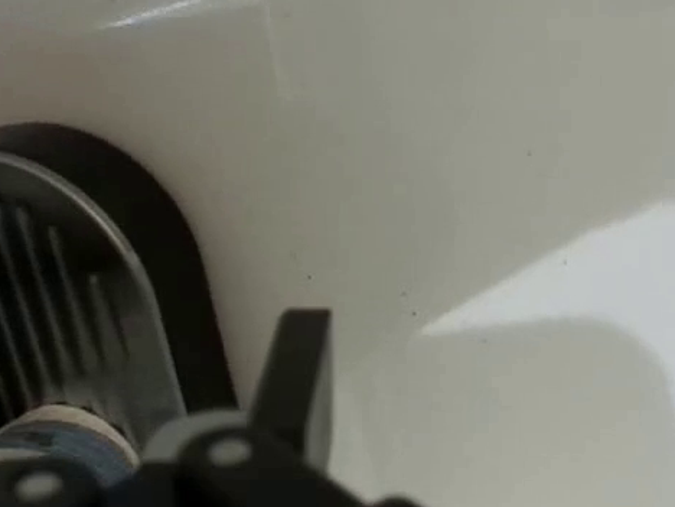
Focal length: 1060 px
What is the distance between the camera and the spot at pixel (328,13)? Measure in cm. Answer: 34.2 centimetres
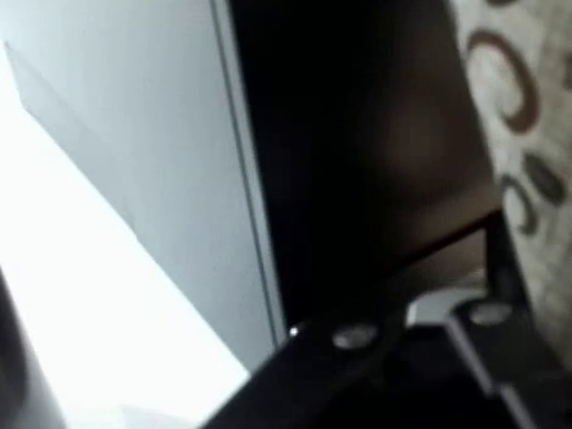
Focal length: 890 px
What is the distance between the camera and the spot at pixel (229,42)? Measure in cm. Answer: 16.6 centimetres
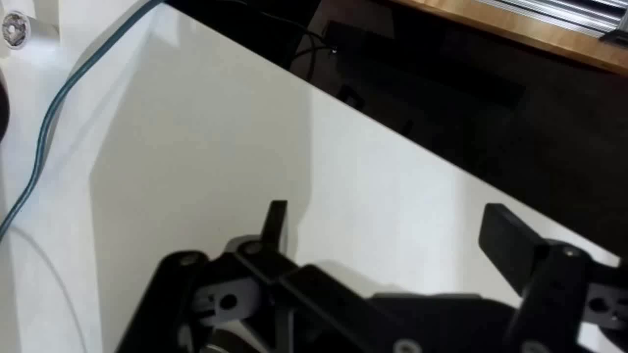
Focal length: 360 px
What is the distance between the camera and the spot at pixel (144,221)? Measure in cm. Answer: 49.7 centimetres
